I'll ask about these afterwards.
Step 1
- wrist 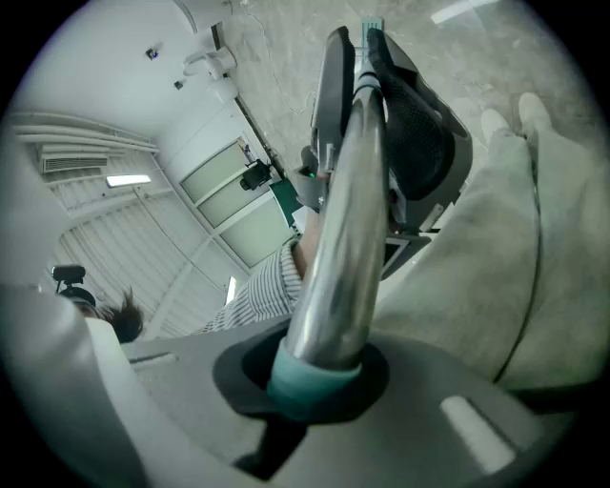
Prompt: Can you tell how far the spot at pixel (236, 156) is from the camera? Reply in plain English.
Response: Roughly 3.36 metres from the viewpoint.

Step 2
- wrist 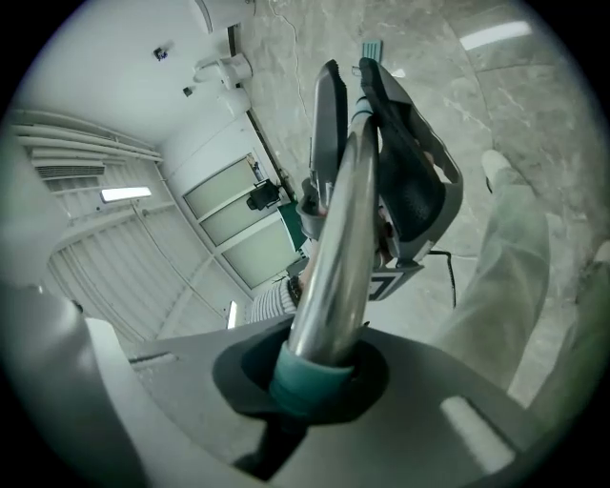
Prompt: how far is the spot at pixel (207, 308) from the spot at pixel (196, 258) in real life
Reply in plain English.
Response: Straight line: 1.27 metres.

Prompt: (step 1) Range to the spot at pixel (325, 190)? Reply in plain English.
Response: 0.11 metres, roughly.

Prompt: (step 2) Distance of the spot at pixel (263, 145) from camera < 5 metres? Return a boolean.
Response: true

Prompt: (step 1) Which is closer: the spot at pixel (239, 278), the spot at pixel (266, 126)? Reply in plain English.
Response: The spot at pixel (266, 126), by the look of it.

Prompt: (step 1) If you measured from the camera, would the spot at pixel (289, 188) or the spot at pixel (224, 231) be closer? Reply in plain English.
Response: It looks like the spot at pixel (289, 188) is nearer.

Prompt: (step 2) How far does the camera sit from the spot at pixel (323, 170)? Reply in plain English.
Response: Depth: 0.11 metres.

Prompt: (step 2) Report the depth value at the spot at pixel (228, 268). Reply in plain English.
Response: I'd say 3.93 metres.

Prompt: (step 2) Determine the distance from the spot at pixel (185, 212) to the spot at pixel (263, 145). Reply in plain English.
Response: roughly 2.69 metres

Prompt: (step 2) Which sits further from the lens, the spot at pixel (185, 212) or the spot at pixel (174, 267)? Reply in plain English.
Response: The spot at pixel (185, 212) is further.

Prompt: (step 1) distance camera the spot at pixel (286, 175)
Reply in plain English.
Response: That's 3.52 metres.

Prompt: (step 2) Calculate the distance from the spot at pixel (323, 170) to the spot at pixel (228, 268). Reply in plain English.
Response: Estimated: 4.55 metres.

